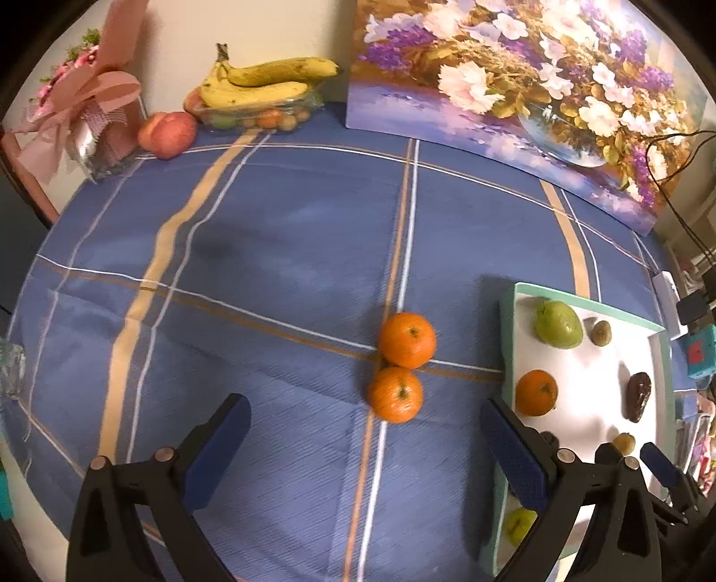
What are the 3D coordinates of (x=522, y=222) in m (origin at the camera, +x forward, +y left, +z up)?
(0.259, -0.181, 0.104)

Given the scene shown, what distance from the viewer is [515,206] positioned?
0.884ft

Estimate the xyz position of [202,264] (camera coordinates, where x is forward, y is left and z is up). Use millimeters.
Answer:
(215, 143, 45)

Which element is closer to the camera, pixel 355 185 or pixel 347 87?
pixel 355 185

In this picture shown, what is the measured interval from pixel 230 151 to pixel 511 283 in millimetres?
368

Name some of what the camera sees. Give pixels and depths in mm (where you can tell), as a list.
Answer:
- green fruit (558,323): 178 mm
- blue plaid tablecloth (277,250): 224 mm
- flower painting (528,89)
- dark wrinkled fruit (637,395)
- small brown fruit (601,333)

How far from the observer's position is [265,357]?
19.0 centimetres

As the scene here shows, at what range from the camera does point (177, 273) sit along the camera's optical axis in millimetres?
210

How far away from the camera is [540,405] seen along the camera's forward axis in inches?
6.23

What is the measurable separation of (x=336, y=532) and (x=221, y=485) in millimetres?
87

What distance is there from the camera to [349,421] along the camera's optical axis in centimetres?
17.7

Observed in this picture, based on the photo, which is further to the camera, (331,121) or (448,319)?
(331,121)

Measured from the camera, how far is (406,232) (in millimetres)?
239

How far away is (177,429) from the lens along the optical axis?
0.527 feet

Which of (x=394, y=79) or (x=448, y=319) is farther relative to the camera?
(x=394, y=79)

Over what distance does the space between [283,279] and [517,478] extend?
204 mm

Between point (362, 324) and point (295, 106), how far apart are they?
30.8cm

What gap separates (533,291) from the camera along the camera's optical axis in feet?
0.65
